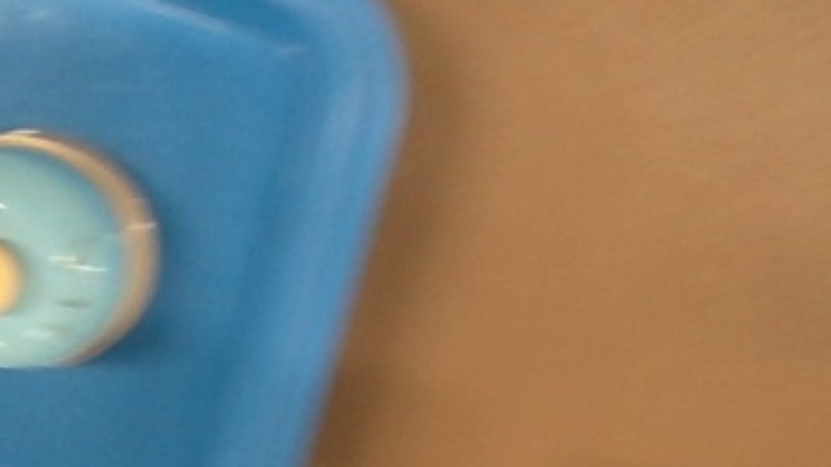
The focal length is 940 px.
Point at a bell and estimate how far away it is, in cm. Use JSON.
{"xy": [25, 248], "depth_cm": 22.9}
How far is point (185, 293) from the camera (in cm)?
26.9
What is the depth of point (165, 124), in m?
0.255
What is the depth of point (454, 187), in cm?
25.8
